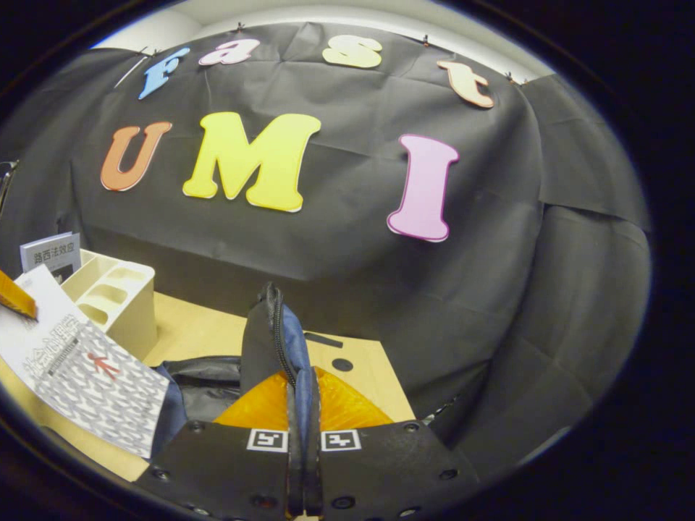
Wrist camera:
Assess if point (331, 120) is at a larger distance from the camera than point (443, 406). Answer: No
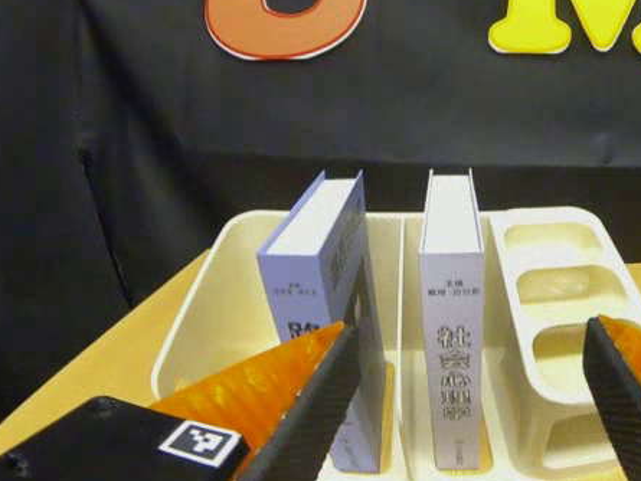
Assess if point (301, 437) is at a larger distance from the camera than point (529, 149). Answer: No
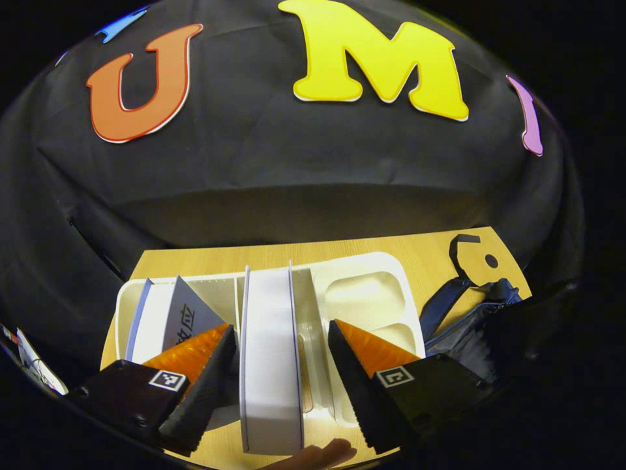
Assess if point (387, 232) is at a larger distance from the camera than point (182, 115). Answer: Yes
